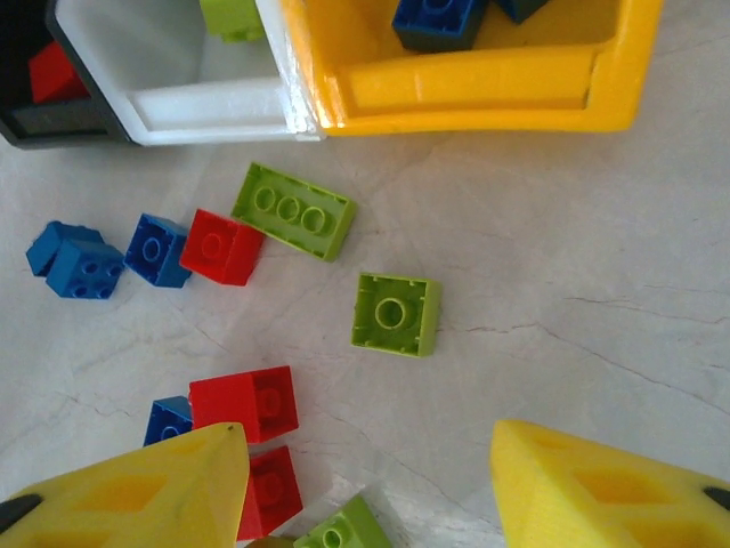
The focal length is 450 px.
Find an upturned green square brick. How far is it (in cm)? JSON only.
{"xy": [395, 313], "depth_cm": 19.4}
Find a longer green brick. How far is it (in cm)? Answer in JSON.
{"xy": [295, 210], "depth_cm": 22.8}
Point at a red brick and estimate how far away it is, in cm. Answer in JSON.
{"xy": [51, 72], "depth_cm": 28.2}
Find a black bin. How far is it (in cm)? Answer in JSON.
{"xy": [29, 113], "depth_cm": 27.5}
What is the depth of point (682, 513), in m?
0.06
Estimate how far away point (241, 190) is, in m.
0.23
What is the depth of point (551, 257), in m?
0.18
